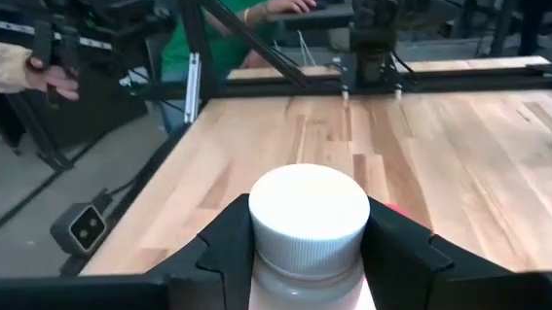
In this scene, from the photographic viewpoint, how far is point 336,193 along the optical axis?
9.2 centimetres

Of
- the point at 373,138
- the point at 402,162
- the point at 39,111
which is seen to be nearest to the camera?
the point at 402,162

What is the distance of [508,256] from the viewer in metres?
0.325

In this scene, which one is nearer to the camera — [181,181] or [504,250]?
[504,250]

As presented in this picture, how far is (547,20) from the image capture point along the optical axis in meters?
2.697

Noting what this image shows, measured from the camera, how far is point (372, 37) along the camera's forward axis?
59.0 centimetres

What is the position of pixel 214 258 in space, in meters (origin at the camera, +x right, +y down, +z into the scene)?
(-0.012, 0.021, 0.062)

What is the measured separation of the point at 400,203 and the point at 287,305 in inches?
14.02

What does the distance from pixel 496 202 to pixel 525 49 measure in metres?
3.156

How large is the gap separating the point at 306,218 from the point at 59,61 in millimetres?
613

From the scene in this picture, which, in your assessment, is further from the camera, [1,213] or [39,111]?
[39,111]

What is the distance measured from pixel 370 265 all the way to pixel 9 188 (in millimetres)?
2071

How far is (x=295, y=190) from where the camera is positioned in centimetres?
9.3

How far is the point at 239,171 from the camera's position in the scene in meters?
0.508

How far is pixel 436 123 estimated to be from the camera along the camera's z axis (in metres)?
0.562

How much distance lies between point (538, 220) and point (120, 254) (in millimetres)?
502

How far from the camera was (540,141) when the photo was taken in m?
0.481

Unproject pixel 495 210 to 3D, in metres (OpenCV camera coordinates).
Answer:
(0.269, 0.068, 0.378)

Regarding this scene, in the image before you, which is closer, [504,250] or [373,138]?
[504,250]

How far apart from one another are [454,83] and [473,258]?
28.12 inches

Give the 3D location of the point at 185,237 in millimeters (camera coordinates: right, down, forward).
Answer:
(-115, 106, 401)

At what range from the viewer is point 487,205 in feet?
1.266

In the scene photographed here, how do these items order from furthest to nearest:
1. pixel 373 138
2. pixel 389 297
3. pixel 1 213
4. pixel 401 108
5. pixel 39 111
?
pixel 39 111 → pixel 1 213 → pixel 401 108 → pixel 373 138 → pixel 389 297
